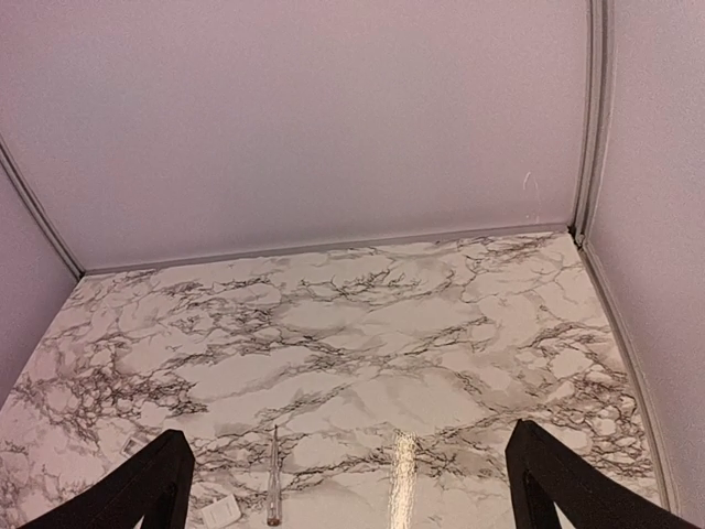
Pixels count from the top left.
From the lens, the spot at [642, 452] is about 294mm away.
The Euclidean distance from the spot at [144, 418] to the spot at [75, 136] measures 554mm.
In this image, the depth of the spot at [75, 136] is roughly 600mm.
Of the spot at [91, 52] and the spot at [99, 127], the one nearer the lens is the spot at [91, 52].
